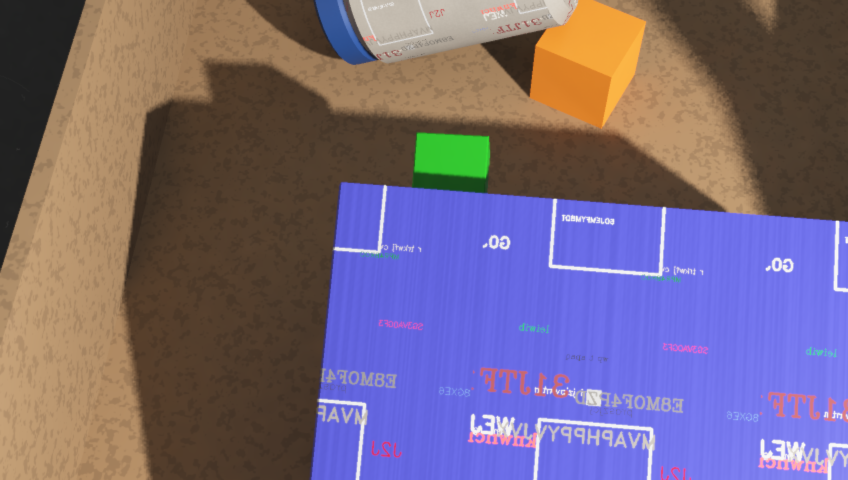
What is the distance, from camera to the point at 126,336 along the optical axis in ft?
1.887

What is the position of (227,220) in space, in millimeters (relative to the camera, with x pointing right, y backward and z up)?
(-93, -608, 9)

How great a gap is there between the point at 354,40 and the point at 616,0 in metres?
0.154

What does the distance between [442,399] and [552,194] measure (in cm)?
18.4

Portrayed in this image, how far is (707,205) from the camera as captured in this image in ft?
2.013

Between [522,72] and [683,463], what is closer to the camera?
[683,463]

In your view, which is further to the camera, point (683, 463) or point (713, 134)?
point (713, 134)

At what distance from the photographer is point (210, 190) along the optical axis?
0.618 meters

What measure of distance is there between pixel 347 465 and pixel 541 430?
0.230 feet

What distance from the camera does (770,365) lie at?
458mm

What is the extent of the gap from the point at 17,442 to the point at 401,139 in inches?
9.82

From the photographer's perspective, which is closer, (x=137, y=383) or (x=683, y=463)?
(x=683, y=463)

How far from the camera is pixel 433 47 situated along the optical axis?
2.025ft

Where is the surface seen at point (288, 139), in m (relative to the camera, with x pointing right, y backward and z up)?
(-0.067, -0.634, 0.050)

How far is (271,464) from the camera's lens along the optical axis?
1.781ft

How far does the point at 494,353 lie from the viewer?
463 mm

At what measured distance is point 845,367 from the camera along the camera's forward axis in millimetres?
457
